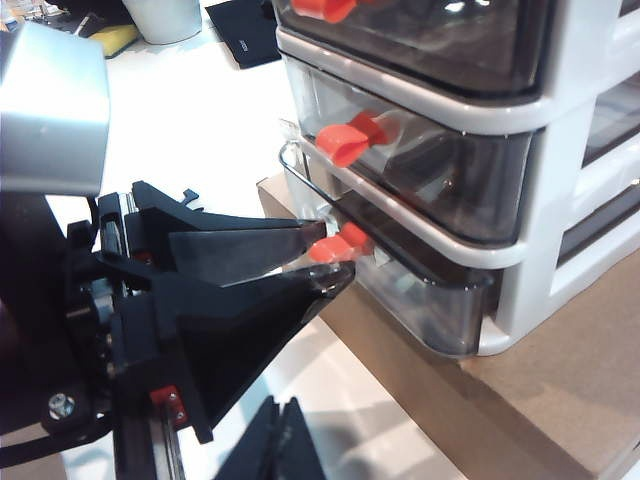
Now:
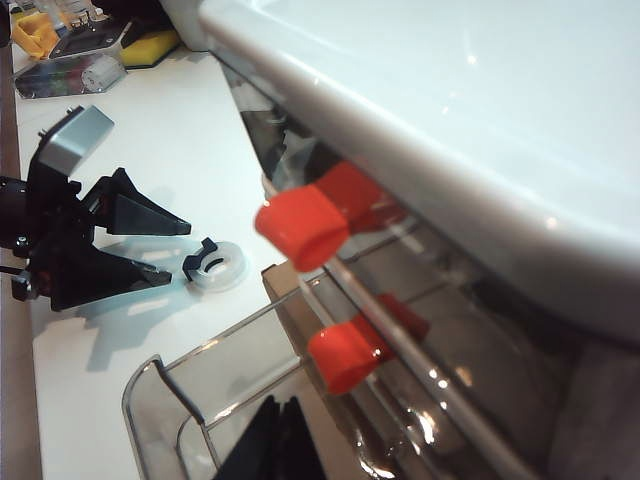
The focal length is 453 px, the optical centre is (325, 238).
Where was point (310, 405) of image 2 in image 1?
hidden
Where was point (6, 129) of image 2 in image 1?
out of view
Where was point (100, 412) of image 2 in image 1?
hidden
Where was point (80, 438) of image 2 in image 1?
hidden
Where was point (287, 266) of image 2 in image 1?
[280, 176]
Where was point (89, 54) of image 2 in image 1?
hidden
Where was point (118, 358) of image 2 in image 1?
hidden
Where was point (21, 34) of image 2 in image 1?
out of view
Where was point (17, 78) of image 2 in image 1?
out of view
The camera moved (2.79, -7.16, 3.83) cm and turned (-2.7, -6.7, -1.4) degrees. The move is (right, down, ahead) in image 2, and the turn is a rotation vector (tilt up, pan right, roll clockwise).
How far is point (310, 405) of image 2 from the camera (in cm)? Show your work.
Match in image 1: hidden, so can't triangulate
Depth by eye: about 29.4 cm
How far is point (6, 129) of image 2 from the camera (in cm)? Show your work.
Match in image 1: out of view, so can't triangulate
Depth by eye: about 76.7 cm
